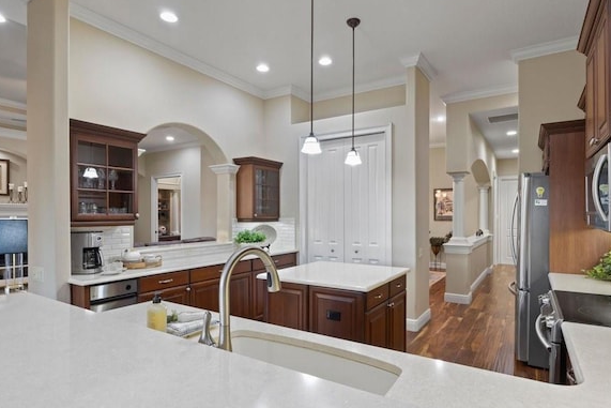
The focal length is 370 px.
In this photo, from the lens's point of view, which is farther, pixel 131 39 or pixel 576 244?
pixel 131 39

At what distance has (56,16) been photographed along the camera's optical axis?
9.26ft

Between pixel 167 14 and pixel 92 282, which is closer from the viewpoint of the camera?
pixel 92 282

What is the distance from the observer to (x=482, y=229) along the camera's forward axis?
7.70m

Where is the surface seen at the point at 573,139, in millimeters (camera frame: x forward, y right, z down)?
(2858, 2140, -513)

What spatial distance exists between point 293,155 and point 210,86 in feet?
4.74

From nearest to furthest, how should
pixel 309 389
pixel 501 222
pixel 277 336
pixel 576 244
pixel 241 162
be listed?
1. pixel 309 389
2. pixel 277 336
3. pixel 576 244
4. pixel 241 162
5. pixel 501 222

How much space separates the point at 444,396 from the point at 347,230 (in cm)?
383

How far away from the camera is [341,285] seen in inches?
105

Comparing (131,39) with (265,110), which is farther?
(265,110)

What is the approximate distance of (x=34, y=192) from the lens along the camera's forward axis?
3013mm

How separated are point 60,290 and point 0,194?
4920 mm

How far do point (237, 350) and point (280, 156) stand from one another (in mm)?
4089

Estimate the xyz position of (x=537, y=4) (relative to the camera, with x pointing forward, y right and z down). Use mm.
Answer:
(3148, 2048, -1753)

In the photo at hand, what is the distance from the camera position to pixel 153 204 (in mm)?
8681

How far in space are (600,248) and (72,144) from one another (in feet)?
14.2

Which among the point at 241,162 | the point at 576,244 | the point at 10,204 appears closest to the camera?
the point at 576,244

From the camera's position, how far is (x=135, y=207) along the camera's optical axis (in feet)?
11.8

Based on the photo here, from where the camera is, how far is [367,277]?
9.55 feet

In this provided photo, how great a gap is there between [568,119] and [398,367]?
151 inches

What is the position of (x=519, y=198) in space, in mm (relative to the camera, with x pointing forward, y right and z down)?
(3401, 2023, -50)

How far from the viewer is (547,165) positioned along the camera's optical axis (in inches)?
125

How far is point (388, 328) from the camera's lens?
117 inches
